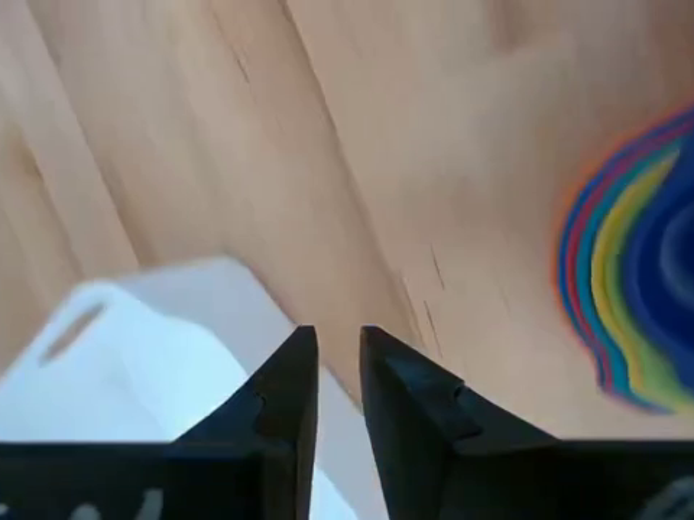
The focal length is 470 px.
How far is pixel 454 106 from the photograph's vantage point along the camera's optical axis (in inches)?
7.41

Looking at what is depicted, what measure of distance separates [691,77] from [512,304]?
0.096 m

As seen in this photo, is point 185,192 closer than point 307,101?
No

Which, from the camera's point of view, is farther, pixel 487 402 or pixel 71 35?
pixel 71 35

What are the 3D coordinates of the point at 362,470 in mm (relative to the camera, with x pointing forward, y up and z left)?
(207, -92, -6)

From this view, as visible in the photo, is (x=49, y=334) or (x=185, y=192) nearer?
(x=49, y=334)

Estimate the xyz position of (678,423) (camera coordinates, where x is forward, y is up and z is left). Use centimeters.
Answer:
(19.2, -6.3, -12.6)

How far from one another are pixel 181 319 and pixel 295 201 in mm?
78

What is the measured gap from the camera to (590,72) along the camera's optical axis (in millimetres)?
172

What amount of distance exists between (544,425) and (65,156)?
11.18 inches

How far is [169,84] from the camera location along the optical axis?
22.5 cm

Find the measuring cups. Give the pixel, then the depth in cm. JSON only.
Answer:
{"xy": [671, 275], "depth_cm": 12.4}

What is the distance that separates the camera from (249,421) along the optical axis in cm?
6.2

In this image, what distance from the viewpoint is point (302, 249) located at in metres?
0.224

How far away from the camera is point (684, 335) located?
0.122m

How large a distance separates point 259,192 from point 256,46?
6.5 cm

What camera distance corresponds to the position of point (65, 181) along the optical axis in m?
0.263

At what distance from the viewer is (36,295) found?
0.296m

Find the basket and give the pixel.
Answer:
(130, 363)
